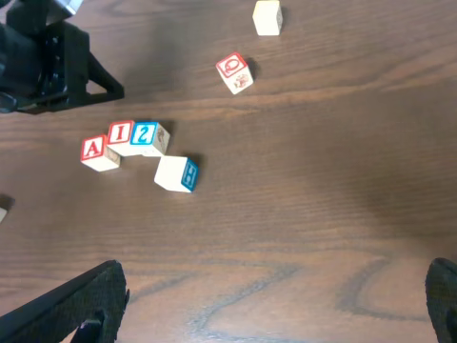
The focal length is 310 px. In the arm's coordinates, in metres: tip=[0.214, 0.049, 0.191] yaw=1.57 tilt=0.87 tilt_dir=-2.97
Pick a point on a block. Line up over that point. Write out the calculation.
Block: pixel (175, 177)
Where the gripper would land: (317, 301)
Gap right in the image ≈ -0.136 m
Gap up in the image ≈ 0.115 m
Image right, in the arm's axes = (cos(yaw), sin(yaw)) = (cos(1.57), sin(1.57)) = (0.001, 1.000)
Image up, in the arm's axes = (-sin(yaw), cos(yaw)) = (-1.000, 0.001)
Move = gap right * image right + gap up * image up = -0.136 * (0.001, 1.000) + 0.115 * (-1.000, 0.001) = (-0.115, -0.136) m
Target = tip + move = (0.214, 0.049) + (-0.115, -0.136) = (0.099, -0.087) m
Length of the move = sqrt((-0.115)^2 + (-0.136)^2) = 0.178 m
Already lined up (within 0.02 m)? 0.178 >= 0.02, so no
